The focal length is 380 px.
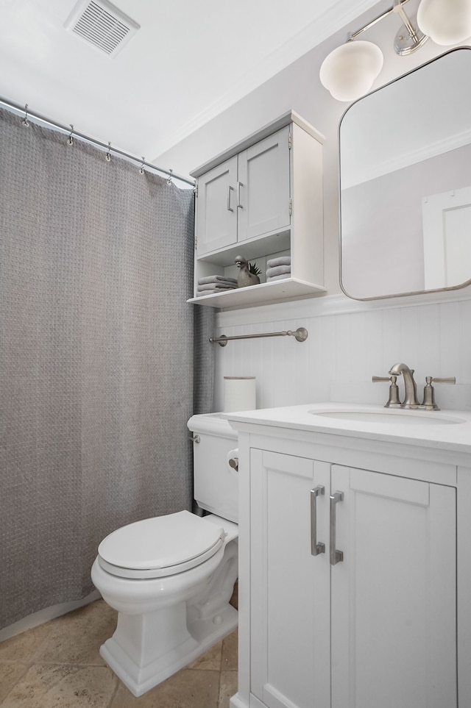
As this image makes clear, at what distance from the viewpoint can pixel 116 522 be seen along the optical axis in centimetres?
167

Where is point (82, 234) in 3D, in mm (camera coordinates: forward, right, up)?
(1623, -648, 503)

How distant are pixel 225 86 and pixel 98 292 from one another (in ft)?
4.21

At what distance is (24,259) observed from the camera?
1474mm

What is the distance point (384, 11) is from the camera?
4.70ft

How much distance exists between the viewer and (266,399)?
1.79 m

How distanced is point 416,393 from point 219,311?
1.12m

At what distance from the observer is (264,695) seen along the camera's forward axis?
1000 millimetres

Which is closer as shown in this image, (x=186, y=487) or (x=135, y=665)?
(x=135, y=665)

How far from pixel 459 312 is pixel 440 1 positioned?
933mm

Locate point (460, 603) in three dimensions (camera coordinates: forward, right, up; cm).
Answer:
(68, 40, -44)

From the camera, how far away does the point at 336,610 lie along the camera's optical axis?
853mm

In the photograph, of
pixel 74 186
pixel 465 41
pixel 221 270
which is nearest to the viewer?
pixel 465 41

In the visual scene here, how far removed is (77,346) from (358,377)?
1132 mm

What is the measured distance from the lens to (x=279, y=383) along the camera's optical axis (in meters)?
1.74

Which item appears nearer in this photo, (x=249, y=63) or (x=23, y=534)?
(x=23, y=534)

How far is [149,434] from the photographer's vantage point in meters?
1.80

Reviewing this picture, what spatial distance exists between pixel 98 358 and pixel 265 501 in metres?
1.00

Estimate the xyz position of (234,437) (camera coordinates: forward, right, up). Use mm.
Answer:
(1584, -5, -346)

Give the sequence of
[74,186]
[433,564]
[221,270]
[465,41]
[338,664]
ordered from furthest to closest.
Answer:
1. [221,270]
2. [74,186]
3. [465,41]
4. [338,664]
5. [433,564]

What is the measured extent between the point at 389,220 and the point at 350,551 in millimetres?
1076

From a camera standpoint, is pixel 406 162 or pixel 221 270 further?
pixel 221 270

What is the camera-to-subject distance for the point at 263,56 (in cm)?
181
